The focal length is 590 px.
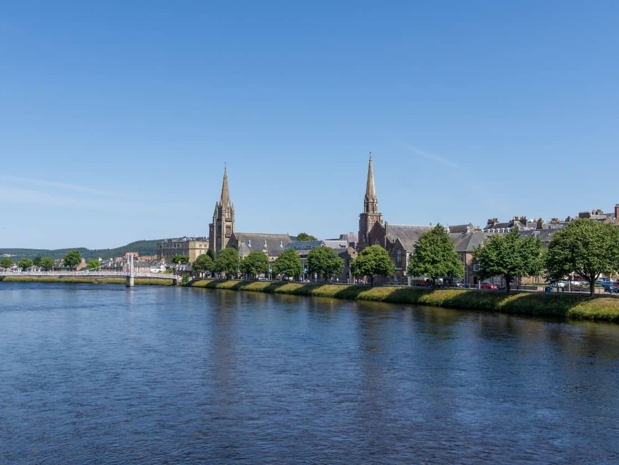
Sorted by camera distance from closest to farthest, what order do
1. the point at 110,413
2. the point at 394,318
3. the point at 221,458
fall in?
the point at 221,458
the point at 110,413
the point at 394,318

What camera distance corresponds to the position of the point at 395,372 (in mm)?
42619

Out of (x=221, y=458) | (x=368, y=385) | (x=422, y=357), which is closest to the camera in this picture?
(x=221, y=458)

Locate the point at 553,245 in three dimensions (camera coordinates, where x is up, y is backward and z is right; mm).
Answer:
(-1781, -79109, 32031)

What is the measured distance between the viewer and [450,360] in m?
46.8

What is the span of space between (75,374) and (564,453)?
32.0 m

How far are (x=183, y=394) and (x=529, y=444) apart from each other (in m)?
20.0

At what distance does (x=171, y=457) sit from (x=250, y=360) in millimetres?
22210

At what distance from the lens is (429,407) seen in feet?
109

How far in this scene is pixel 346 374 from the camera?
4207 cm

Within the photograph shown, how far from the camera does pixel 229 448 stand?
1061 inches

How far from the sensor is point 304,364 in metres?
45.8

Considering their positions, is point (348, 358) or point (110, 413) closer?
point (110, 413)

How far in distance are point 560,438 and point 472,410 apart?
17.6 ft

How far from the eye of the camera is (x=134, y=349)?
53617mm

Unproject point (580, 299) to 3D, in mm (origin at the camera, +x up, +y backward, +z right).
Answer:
(-8458, -75478, 33897)

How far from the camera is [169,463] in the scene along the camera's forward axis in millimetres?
24949

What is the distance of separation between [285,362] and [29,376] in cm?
1868

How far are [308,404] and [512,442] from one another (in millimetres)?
11382

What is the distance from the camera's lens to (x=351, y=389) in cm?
3782

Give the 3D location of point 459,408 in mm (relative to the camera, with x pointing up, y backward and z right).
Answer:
(-9774, -33246, 8332)

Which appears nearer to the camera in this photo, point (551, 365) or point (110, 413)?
point (110, 413)

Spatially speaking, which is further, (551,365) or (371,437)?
(551,365)
